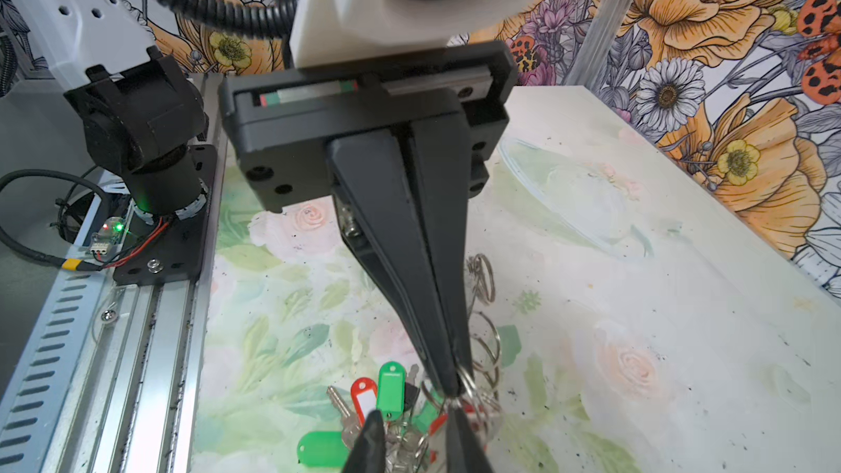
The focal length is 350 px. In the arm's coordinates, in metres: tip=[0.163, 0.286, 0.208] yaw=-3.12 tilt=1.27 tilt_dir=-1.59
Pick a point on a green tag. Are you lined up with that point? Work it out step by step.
Green tag: at (391, 386)
Spot straight below the gripper: below the picture
Offset right in the picture ≈ 0.007 m
Offset up in the picture ≈ 0.089 m
Picture right, in the arm's axes = (cos(yaw), sin(yaw)) = (cos(-3.12), sin(-3.12)) = (-1.000, -0.022)
Picture up, in the arm's axes = (-sin(yaw), cos(yaw)) = (0.022, -1.000)
Move = offset right × picture right + offset up × picture up = 0.007 × (-1.000, -0.022) + 0.089 × (0.022, -1.000) = (-0.005, -0.089) m
Target = tip + move = (0.163, 0.286) + (-0.005, -0.089) = (0.158, 0.197) m
Length of the move = √((-0.005)² + (-0.089)²) = 0.089 m
Lined up (within 0.02 m)? 0.089 ≥ 0.02, so no
